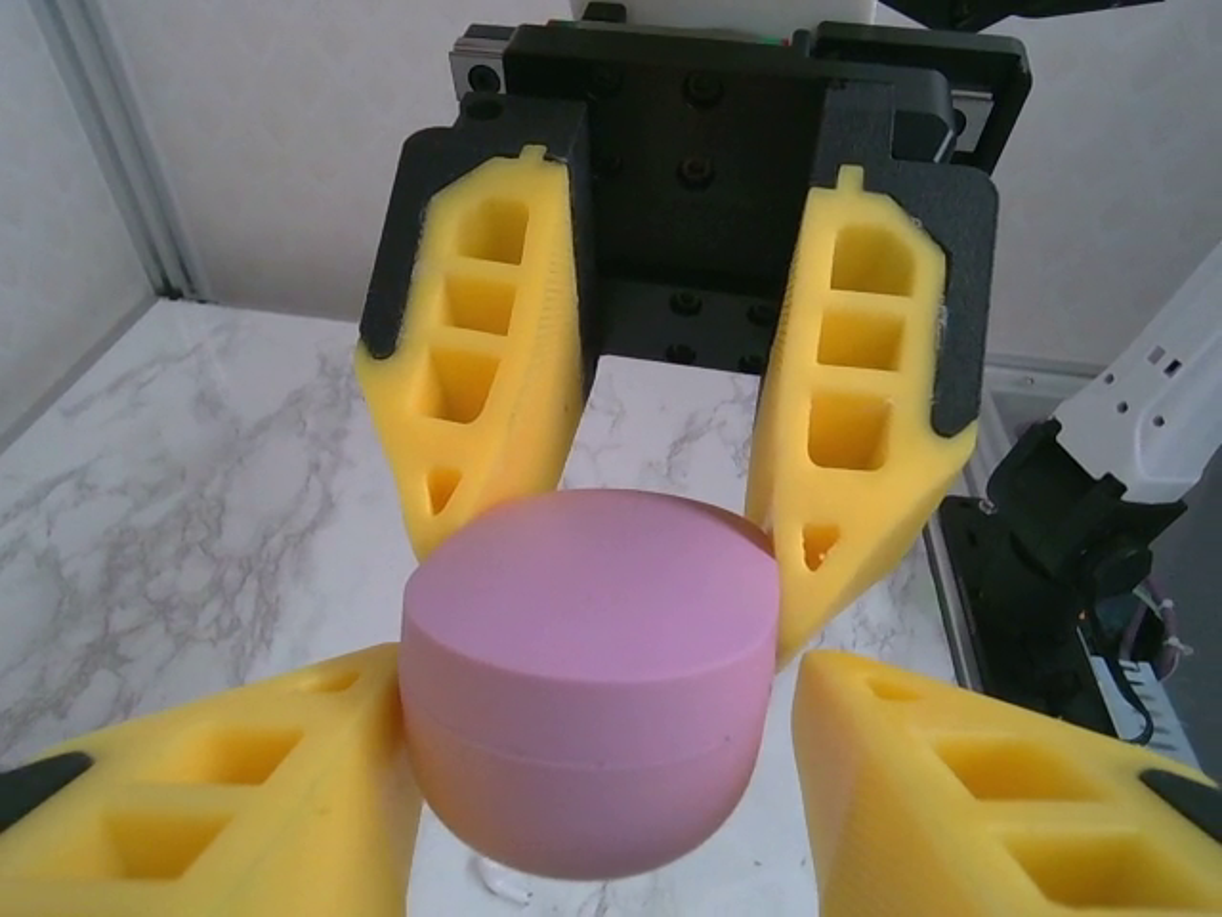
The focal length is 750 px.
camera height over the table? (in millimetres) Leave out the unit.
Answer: 415
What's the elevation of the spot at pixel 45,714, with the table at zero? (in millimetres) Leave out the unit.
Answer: 0
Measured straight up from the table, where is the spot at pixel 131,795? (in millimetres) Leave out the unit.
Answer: 356
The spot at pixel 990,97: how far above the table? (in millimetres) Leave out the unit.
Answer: 377
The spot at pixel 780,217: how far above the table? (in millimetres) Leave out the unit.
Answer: 354
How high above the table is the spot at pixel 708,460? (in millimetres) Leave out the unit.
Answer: 0
